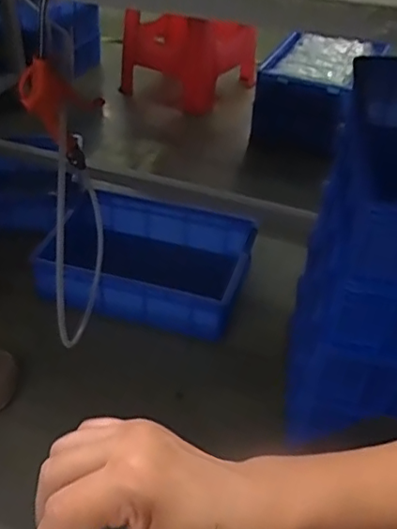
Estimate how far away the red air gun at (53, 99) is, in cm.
72.0
